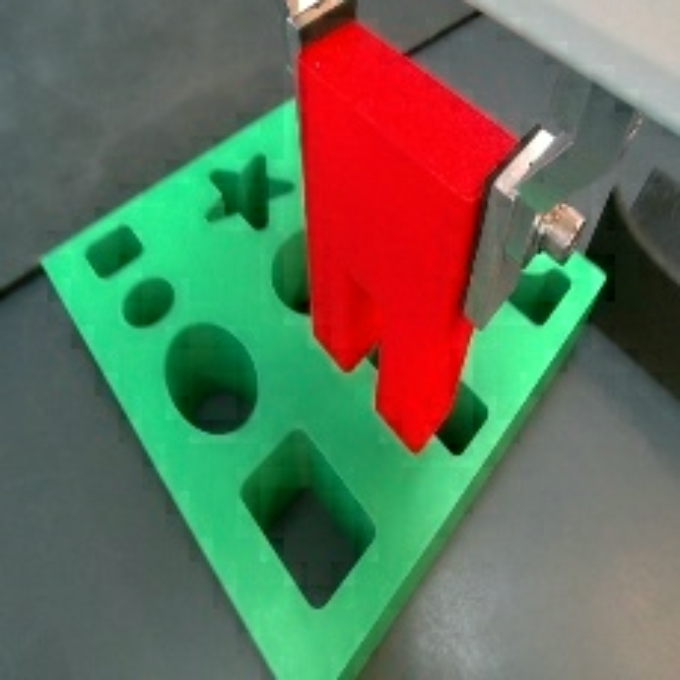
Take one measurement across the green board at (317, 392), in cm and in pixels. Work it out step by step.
Real span ≈ 24.2 cm
Opposite edges: (81, 237), (471, 494)
Span in the image = √((471 − 81)² + (494 − 237)²) = 467 px
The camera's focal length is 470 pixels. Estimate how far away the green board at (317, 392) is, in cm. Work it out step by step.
Distance = focal length × real span / span in the image = 470 × 24.2 / 467 = 24.4 cm
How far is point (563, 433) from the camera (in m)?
0.273
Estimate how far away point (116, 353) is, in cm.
23.0
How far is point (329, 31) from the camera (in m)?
0.138
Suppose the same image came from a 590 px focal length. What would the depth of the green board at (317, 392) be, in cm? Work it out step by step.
Distance = focal length × real span / span in the image = 590 × 24.2 / 467 = 30.6 cm
